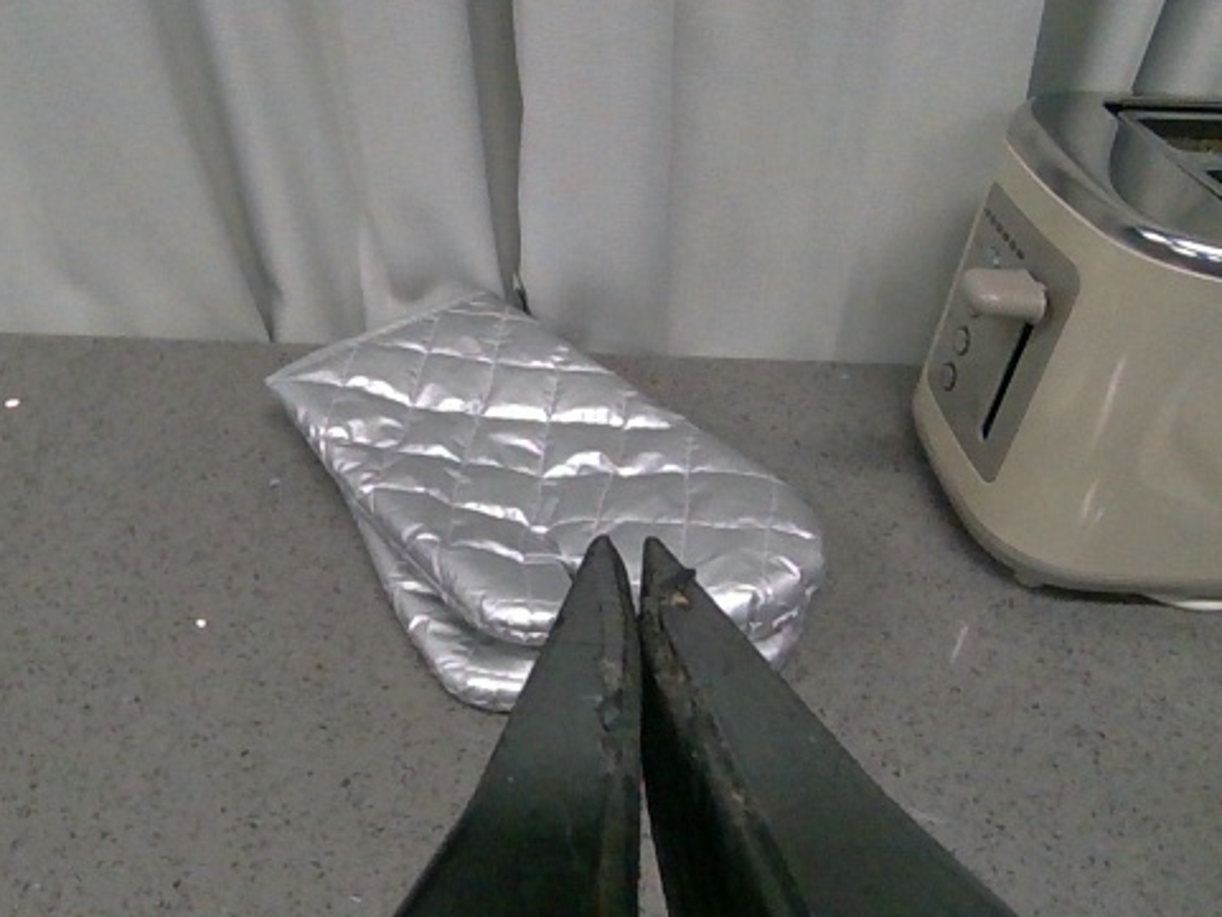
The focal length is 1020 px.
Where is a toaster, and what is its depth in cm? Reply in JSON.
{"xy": [1121, 397], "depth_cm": 39.3}
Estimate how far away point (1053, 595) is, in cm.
46.7
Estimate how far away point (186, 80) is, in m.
0.53
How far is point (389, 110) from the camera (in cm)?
52.2
